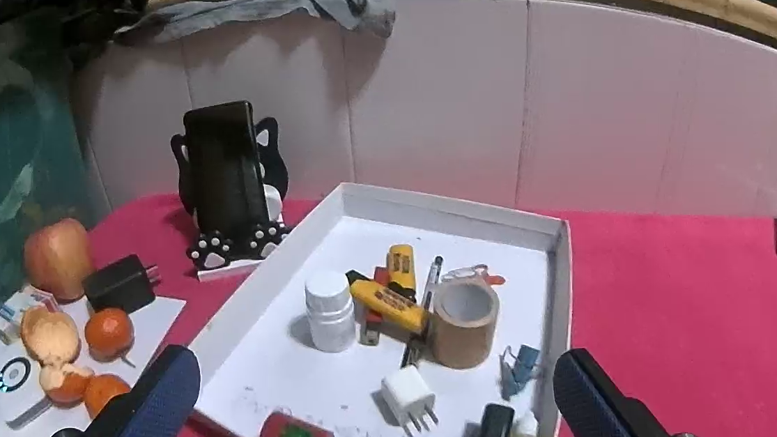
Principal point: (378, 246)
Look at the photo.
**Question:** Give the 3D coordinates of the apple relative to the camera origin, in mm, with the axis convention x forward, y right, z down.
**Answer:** [340, -312, 19]

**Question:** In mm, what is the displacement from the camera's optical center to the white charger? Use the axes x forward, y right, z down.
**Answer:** [259, 23, 101]

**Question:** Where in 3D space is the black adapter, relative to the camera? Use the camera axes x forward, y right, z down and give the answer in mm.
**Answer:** [344, -233, 43]

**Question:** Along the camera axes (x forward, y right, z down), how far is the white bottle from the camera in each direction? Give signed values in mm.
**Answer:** [302, -32, 52]

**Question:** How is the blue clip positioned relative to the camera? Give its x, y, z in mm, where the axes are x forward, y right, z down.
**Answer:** [276, 101, 87]

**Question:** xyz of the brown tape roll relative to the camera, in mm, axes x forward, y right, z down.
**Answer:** [280, 60, 60]

